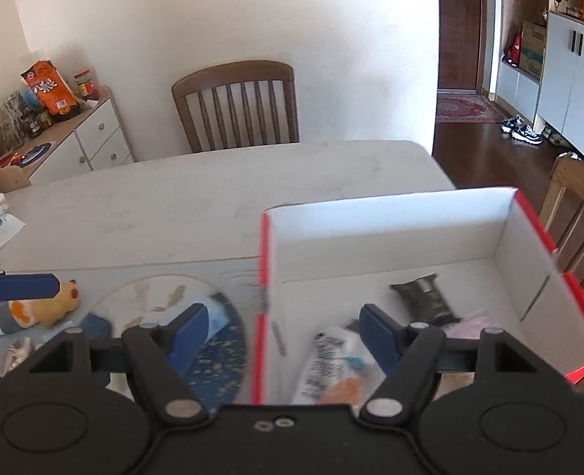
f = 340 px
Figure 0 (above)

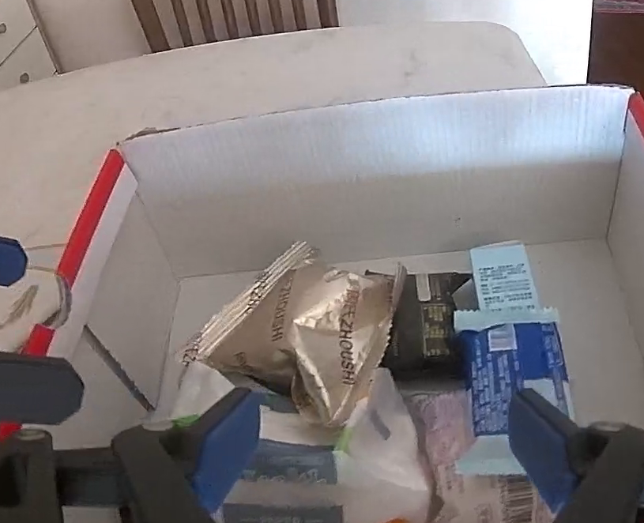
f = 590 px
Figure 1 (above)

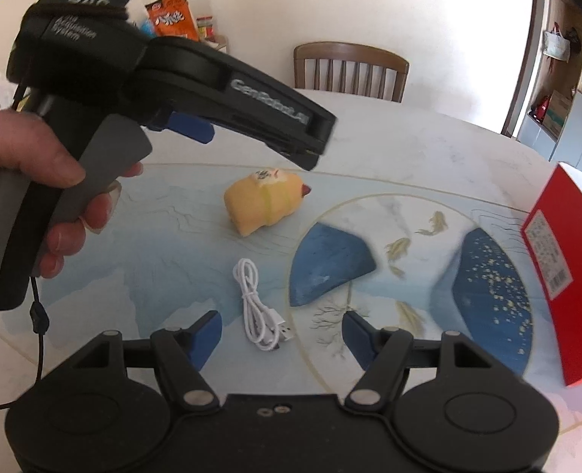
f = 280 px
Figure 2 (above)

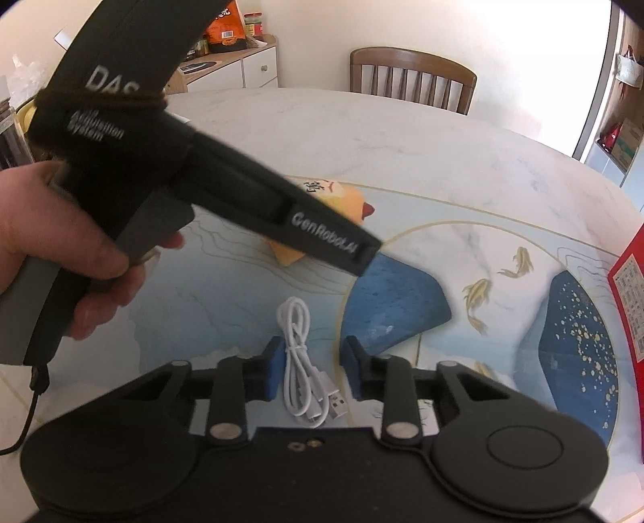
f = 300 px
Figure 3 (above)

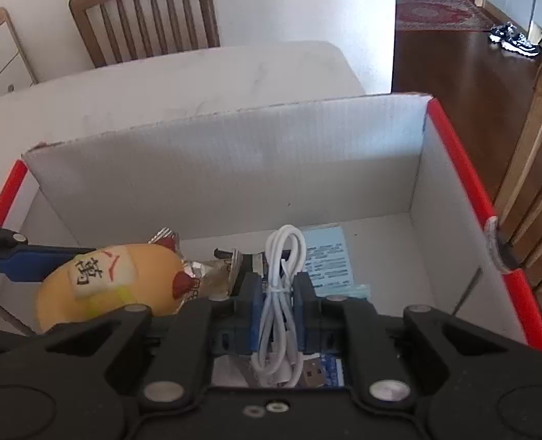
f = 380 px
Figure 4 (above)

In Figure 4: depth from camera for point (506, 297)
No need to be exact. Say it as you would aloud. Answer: fourteen centimetres
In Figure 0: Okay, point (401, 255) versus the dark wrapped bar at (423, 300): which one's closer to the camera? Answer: the dark wrapped bar at (423, 300)
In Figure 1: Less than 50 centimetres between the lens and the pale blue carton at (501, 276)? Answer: yes
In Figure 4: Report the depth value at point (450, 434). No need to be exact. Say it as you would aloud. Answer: five centimetres
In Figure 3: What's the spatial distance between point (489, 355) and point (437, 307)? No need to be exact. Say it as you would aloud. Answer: five centimetres
